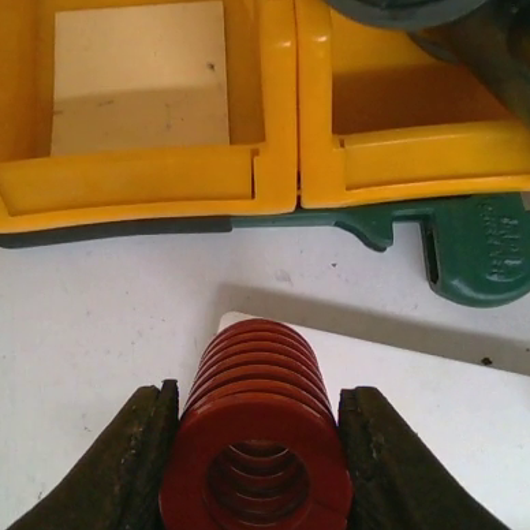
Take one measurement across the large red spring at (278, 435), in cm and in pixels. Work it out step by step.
Actual span ≈ 2.4 cm
Endpoints: (178, 435), (336, 435)
Span in pixels = 336 - 178 = 158 px
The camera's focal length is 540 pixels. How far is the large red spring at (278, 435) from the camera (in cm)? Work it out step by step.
Depth = focal length · actual span / span in pixels = 540 · 2.4 / 158 = 8.2 cm
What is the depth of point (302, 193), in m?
0.190
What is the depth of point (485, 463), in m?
0.191
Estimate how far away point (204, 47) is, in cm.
23.1
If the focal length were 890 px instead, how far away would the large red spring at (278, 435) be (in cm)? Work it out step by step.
Depth = focal length · actual span / span in pixels = 890 · 2.4 / 158 = 13.5 cm
